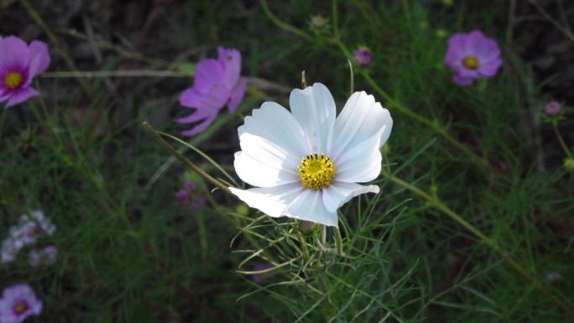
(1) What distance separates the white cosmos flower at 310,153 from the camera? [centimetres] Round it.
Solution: The camera is 44 centimetres from the white cosmos flower at 310,153.
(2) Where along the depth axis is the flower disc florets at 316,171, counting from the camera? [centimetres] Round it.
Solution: 44 centimetres.
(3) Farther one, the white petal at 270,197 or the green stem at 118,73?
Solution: That's the green stem.
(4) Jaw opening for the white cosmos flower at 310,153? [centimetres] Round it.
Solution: 7 centimetres wide.
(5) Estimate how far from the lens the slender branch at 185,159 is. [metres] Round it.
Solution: Depth: 0.39 metres.
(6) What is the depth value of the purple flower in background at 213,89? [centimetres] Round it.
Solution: I'd estimate 56 centimetres.
